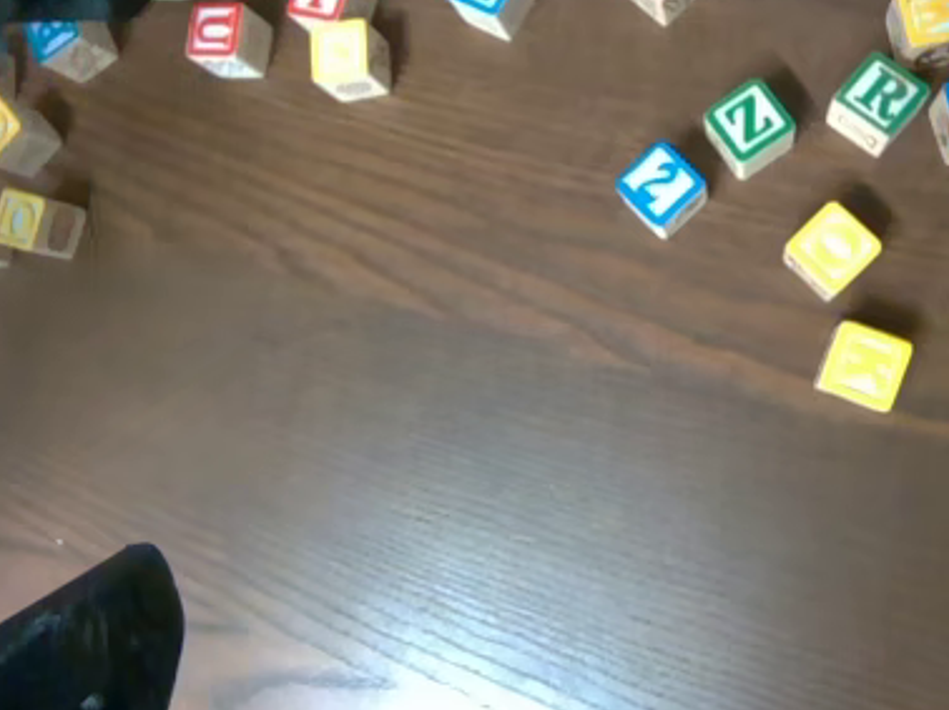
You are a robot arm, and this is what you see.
Does the yellow cube at (867, 355) have to move left or right to be centred horizontally in the picture?
1. right 2. left
Answer: 2
Compared with 1 cm, is the yellow cube at (867, 355) wider?
1. Yes 2. No
Answer: 1
